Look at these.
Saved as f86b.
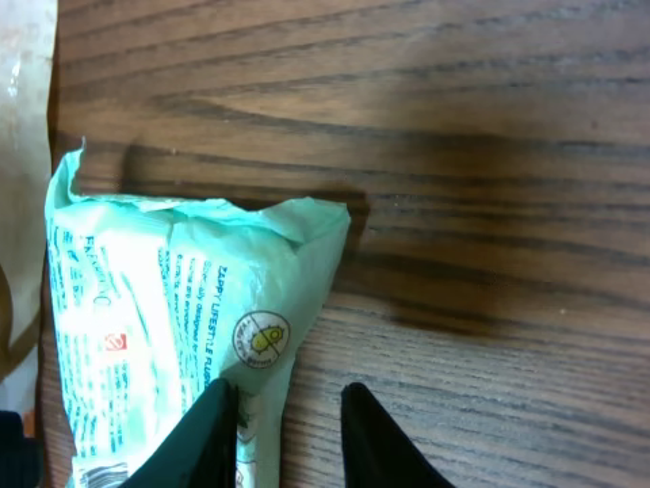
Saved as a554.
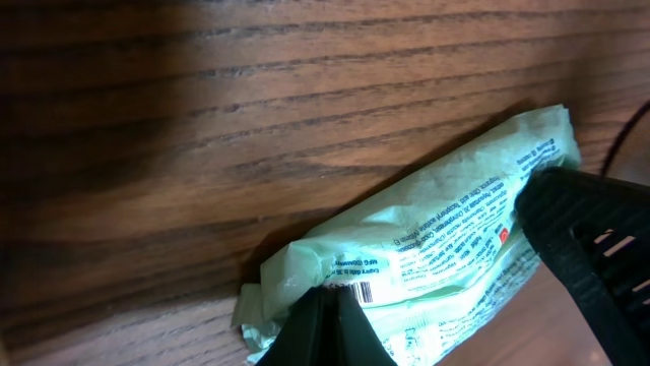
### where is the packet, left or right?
right

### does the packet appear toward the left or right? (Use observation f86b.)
left

